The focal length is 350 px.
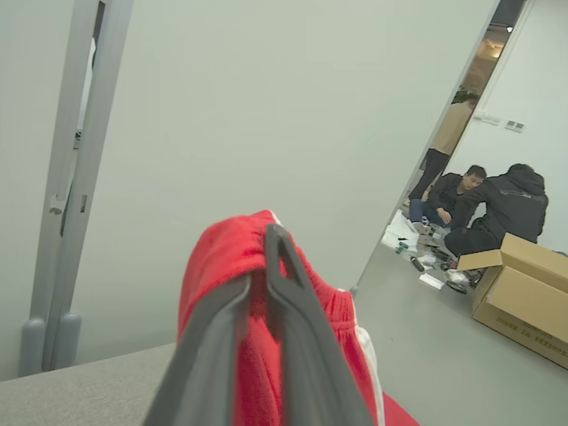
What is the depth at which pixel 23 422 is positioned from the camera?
1.054ft

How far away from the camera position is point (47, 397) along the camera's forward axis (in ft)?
1.177

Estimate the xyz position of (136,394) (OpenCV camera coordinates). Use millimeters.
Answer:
(-184, 228, 415)

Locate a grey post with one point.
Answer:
(64, 149)

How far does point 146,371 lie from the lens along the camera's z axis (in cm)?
45.8

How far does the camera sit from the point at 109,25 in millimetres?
398

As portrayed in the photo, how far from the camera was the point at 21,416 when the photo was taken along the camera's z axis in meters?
0.327

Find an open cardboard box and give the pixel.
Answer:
[543, 304]

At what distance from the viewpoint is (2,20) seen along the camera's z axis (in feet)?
1.073

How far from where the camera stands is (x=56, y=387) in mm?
376

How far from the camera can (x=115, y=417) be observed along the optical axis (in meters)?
0.374
